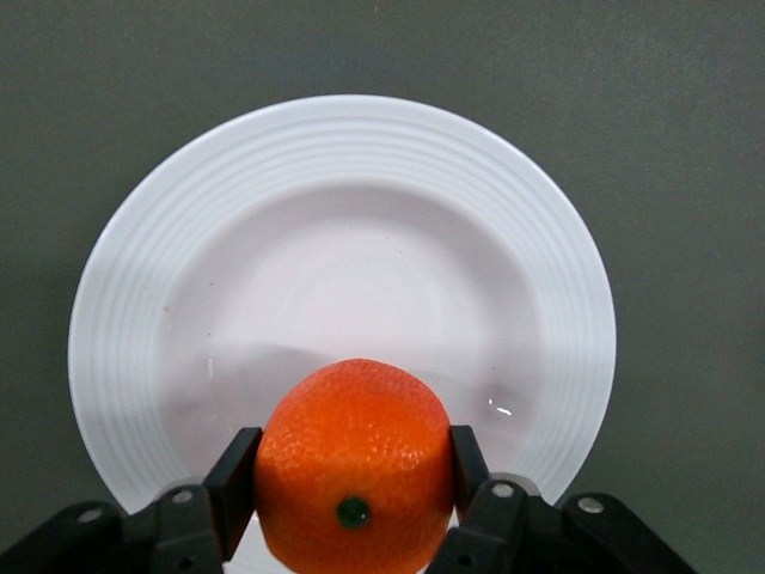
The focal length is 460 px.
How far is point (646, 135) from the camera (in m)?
0.207
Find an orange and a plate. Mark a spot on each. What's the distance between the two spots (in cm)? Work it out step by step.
Orange: pixel (354, 483), depth ≈ 12.4 cm
Plate: pixel (325, 230), depth ≈ 19.5 cm
Offset across the image ≈ 7.9 cm
Depth offset = 19.5 - 12.4 = 7.1 cm
Total distance = sqrt(offset across the image^2 + depth offset^2) = sqrt(7.9^2 + 7.1^2) = 10.6 cm
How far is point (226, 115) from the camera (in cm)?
19.1
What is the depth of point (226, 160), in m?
0.169
